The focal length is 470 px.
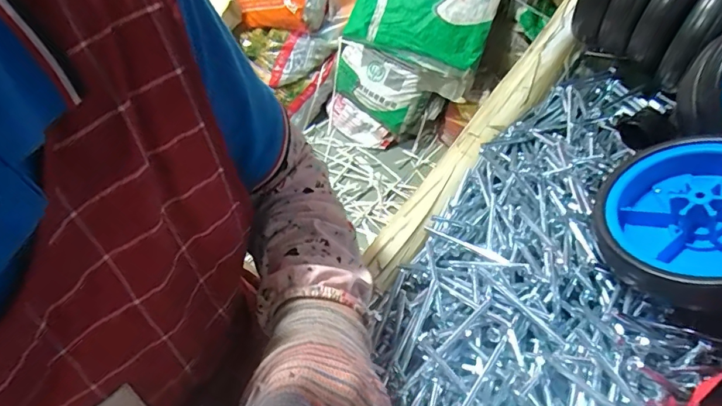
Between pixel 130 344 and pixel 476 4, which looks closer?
pixel 130 344

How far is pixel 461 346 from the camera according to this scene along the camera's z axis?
366 millimetres

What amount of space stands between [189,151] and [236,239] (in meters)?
0.077

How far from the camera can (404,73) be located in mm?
1276

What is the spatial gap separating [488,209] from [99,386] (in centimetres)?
33.4

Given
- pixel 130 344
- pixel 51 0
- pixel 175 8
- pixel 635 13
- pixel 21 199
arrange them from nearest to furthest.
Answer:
pixel 21 199
pixel 51 0
pixel 175 8
pixel 130 344
pixel 635 13

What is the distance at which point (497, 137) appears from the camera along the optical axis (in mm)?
500

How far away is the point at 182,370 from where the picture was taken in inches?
11.14

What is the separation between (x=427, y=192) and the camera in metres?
0.456

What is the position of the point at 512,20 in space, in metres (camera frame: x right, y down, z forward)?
(0.397, -0.479, 1.226)

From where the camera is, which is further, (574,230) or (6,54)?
(574,230)

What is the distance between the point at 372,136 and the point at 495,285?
1.091 m

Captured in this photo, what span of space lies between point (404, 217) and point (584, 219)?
0.155 meters

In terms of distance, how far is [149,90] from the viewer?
23.2cm

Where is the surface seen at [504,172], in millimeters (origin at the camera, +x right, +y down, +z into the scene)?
(139, -30, 454)

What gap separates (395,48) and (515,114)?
78.7 cm

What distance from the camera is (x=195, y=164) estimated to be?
26.2cm

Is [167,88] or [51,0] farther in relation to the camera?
[167,88]

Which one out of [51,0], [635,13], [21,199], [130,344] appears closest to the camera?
[21,199]

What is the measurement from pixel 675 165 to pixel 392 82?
3.257ft

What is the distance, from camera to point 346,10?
1448 mm

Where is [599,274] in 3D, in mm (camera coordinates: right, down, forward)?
(179, 53, 351)

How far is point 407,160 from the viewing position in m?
1.410
